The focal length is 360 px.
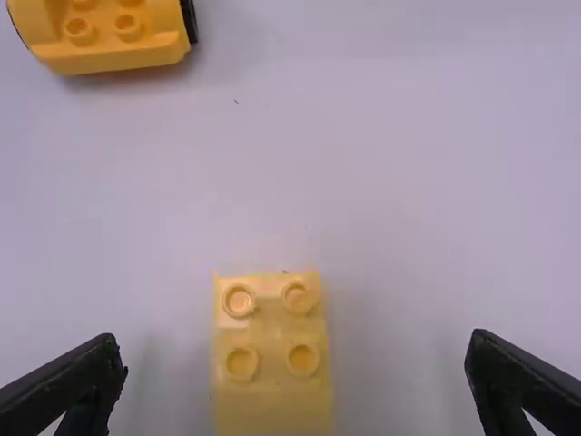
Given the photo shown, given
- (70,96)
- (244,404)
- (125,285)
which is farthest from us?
(70,96)

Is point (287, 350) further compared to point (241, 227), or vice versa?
point (241, 227)

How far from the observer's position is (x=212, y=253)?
122 millimetres

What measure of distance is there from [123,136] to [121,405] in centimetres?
9.3

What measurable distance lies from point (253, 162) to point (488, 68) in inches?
4.38

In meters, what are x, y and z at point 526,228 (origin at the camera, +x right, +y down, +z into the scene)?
(0.088, 0.002, 0.132)

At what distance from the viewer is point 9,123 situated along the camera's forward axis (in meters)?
0.13

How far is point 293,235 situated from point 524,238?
86 mm

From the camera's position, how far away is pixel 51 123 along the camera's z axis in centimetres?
13.4

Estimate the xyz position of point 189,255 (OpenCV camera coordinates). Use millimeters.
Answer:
(-35, 11, 122)

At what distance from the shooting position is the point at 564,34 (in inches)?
6.37

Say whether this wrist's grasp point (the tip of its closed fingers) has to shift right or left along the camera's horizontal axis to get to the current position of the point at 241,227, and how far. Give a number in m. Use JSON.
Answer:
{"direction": "left", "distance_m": 0.019}

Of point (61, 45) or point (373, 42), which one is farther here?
point (373, 42)

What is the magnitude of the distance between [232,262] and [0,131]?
102 mm

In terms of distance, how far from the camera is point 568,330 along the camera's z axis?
12.2cm

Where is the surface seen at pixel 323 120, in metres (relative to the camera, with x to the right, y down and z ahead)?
(0.013, -0.040, 0.141)

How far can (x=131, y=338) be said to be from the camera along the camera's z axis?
113mm

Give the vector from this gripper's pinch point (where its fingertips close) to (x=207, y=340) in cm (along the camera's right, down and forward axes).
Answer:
(-2.8, 0.3, 1.9)

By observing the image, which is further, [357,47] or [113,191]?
[357,47]

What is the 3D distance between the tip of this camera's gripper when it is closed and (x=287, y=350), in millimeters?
2

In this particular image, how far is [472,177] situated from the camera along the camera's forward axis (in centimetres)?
13.7

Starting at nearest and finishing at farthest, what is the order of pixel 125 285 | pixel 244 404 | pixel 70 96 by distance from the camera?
pixel 244 404
pixel 125 285
pixel 70 96

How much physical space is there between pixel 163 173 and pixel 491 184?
0.12 metres

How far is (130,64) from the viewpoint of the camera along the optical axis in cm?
13.0

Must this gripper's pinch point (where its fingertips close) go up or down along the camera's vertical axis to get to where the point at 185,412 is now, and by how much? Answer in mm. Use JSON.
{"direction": "down", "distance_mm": 23}

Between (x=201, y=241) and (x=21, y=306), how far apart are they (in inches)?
2.38

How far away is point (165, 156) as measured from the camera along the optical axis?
0.435ft
